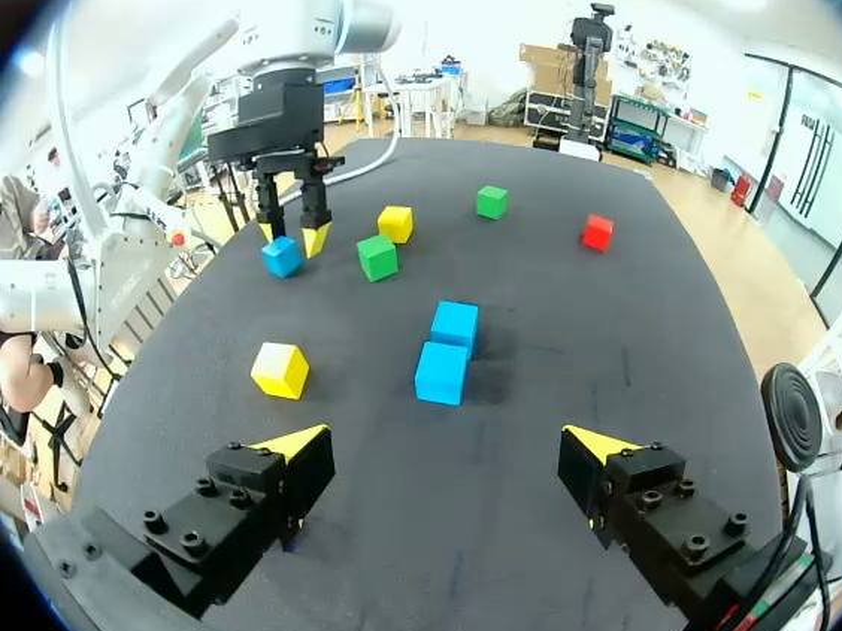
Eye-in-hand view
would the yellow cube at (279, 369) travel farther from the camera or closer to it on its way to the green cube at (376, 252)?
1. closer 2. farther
2
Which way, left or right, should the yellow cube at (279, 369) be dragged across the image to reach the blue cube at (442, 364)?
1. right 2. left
1
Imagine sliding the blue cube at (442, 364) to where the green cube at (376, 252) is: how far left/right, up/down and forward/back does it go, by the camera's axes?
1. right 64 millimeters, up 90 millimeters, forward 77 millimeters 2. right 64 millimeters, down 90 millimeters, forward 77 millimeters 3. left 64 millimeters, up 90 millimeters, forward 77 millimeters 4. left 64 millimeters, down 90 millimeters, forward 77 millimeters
3
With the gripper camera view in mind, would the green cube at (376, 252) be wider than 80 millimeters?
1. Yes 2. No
2
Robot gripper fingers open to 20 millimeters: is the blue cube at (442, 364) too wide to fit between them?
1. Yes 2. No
1
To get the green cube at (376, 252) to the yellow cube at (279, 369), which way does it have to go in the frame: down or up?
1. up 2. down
2
